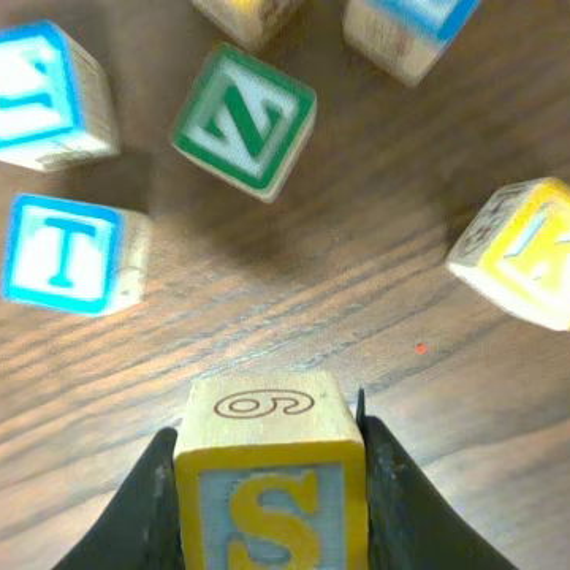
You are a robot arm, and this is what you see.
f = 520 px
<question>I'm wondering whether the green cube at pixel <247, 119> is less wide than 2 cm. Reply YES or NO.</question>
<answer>NO</answer>
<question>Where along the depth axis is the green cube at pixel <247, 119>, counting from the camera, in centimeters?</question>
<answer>It's about 13.5 cm away.</answer>
